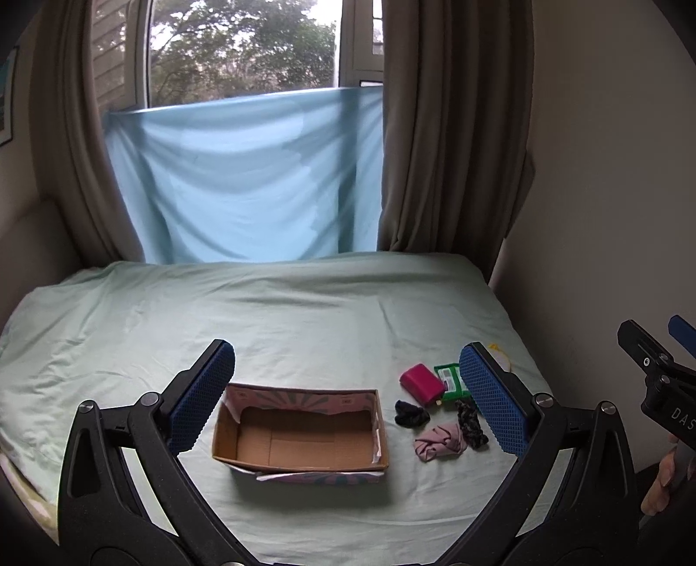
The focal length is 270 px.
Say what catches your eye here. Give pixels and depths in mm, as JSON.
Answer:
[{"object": "open cardboard box", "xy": [300, 435], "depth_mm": 482}, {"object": "pink cloth", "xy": [440, 442], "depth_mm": 442}, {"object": "blue sheet", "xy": [244, 183], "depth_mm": 993}]

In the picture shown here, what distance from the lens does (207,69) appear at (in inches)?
29.29

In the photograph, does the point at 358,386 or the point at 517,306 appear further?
the point at 517,306

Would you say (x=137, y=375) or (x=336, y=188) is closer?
(x=137, y=375)

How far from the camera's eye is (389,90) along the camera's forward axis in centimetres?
70.2

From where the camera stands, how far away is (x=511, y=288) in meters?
0.957

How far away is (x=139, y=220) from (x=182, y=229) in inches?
9.97

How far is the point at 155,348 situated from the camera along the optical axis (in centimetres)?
61.7

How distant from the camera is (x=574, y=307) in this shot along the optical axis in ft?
2.000

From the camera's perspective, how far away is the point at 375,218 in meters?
1.135

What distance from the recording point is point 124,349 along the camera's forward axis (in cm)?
59.1

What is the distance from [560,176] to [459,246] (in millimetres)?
551

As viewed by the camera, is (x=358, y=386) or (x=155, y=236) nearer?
(x=358, y=386)

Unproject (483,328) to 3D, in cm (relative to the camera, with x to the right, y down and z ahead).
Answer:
(40.9, 18.3, 72.7)

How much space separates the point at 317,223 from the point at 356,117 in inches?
18.97

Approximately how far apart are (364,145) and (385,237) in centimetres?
37.4

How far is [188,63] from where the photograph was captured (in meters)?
0.707

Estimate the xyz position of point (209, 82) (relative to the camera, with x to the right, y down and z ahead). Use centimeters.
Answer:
(-55.7, -74.3, 77.7)
